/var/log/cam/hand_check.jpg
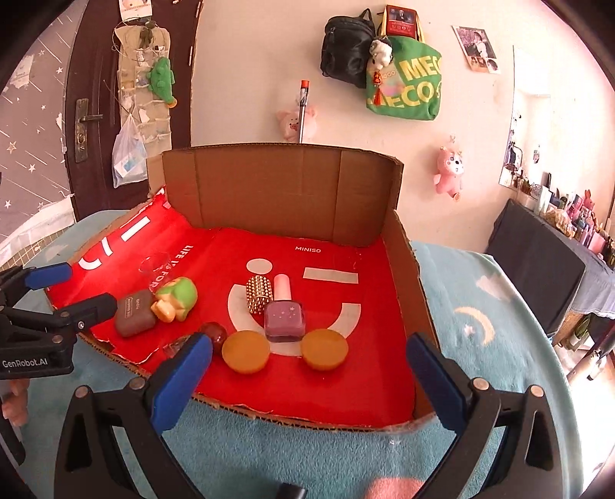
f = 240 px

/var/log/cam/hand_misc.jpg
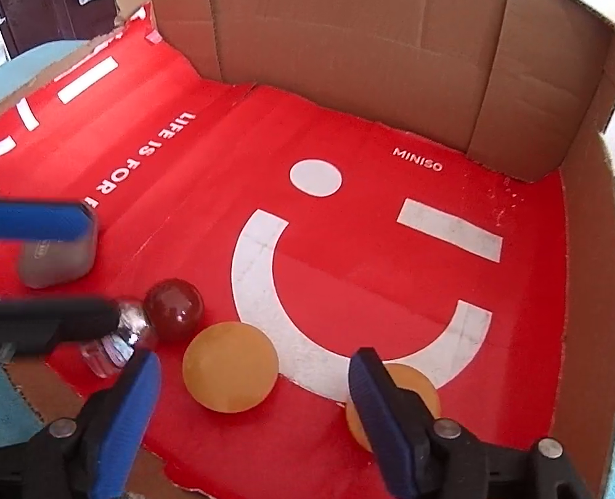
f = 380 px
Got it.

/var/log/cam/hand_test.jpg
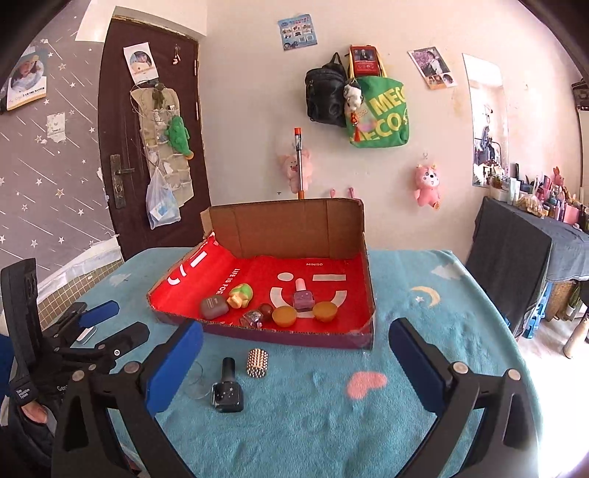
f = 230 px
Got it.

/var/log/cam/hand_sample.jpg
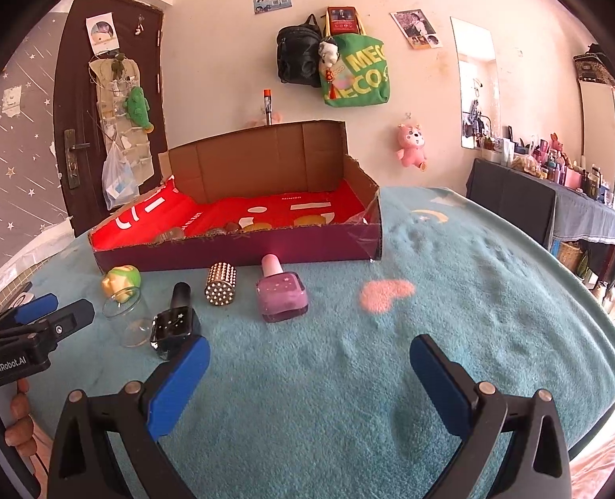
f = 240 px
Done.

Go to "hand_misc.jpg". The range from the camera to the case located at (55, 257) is 16.2cm.
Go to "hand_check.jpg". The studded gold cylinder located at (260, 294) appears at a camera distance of 21.4cm.
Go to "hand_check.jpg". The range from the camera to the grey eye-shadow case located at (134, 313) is 17.7cm.
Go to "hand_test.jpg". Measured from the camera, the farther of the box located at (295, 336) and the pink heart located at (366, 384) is the box.
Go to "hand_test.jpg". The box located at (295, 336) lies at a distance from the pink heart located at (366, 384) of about 10.8cm.
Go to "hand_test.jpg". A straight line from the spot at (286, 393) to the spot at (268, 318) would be 12.7cm long.
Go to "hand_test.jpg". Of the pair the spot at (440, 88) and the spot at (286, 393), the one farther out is the spot at (440, 88).
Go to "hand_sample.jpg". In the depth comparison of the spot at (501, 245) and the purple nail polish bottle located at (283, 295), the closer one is the purple nail polish bottle located at (283, 295).
